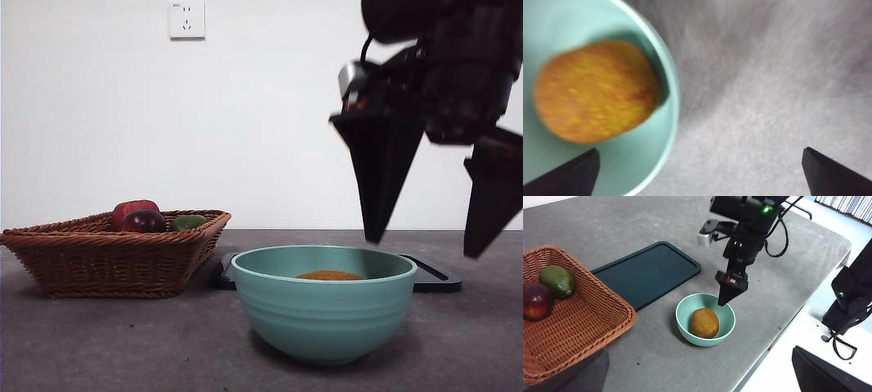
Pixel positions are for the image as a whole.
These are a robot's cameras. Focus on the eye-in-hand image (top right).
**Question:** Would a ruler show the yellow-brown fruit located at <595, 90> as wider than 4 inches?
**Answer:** Nope

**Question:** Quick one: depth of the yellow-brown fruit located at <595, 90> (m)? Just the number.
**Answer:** 0.145

